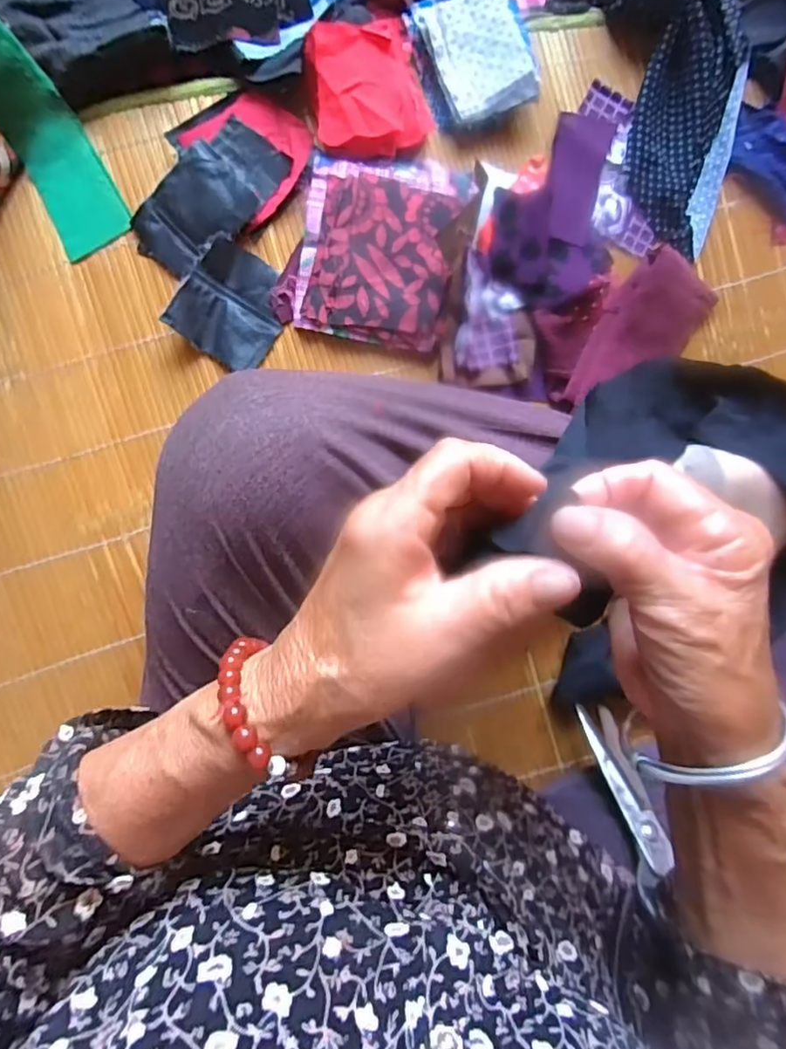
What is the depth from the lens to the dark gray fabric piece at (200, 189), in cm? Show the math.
Opposite edges: (256, 132), (156, 263)
True size parallel to the image plane: about 11.3 cm
Apparent size = sqrt((256 - 156)^2 + (263 - 132)^2) = 165 px
Focal length: about 570 px
Distance from the camera = focal length * true size / apparent size = 570 * 11.3 / 165 = 39.0 cm
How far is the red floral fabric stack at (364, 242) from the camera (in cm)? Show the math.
Opposite edges: (416, 160), (361, 343)
True size parallel to the image plane: about 13.5 cm
Apparent size = sqrt((416 - 361)^2 + (343 - 160)^2) = 191 px
Distance from the camera = focal length * true size / apparent size = 570 * 13.5 / 191 = 40.3 cm
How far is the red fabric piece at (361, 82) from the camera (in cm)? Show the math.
Opposite edges: (369, 23), (369, 159)
True size parallel to the image plane: about 9.2 cm
Apparent size = 159 - 23 = 136 px
Distance from the camera = focal length * true size / apparent size = 570 * 9.2 / 136 = 38.6 cm
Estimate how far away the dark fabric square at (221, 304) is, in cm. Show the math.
Opposite edges: (186, 275), (275, 341)
True size parallel to the image plane: about 7.7 cm
Apparent size = sqrt((275 - 186)^2 + (341 - 275)^2) = 111 px
Distance from the camera = focal length * true size / apparent size = 570 * 7.7 / 111 = 39.5 cm
